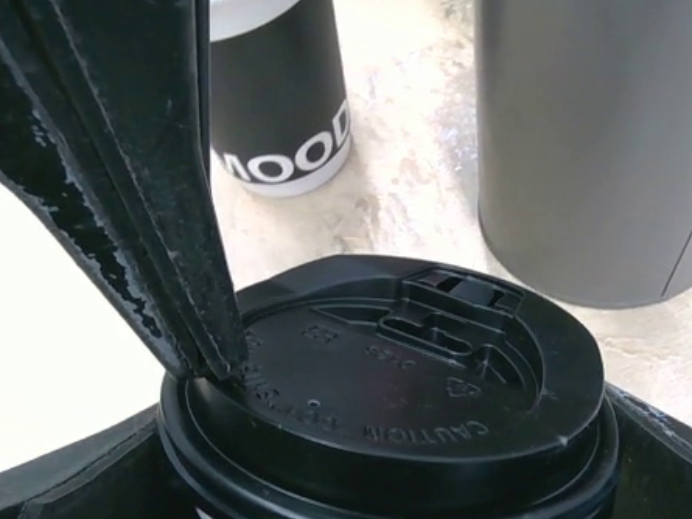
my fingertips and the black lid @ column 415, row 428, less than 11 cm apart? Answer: Yep.
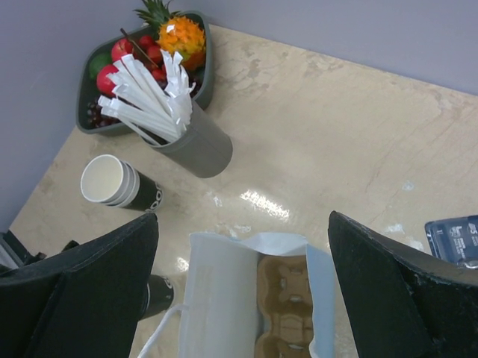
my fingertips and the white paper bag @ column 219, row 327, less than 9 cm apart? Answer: Nope.
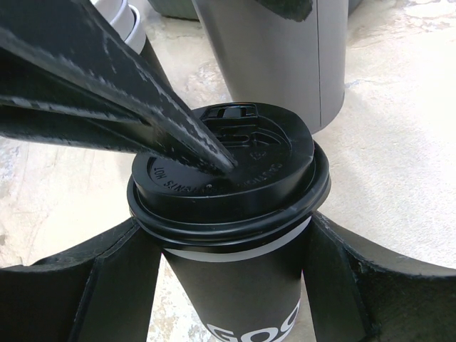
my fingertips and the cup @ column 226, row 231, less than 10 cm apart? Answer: Yep.
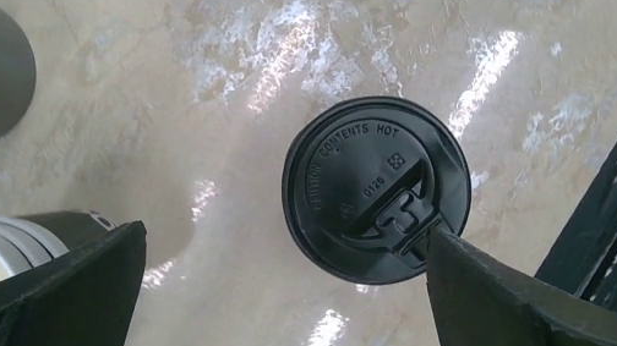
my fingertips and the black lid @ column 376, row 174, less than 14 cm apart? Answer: Yep.
